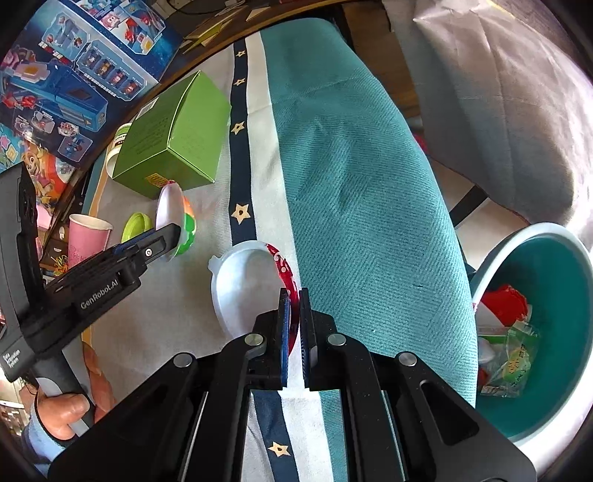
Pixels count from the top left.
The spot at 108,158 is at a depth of 21.2 cm.
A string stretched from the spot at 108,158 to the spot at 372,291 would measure 33.1 cm.
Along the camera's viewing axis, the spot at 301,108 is 17.1 cm out.
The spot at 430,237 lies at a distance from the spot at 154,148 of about 19.5 cm.
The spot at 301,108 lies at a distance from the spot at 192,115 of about 9.2 cm.
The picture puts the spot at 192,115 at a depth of 15.3 cm.
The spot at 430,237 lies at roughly 11.3 cm from the camera.
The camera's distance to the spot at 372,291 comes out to 11.9 cm.
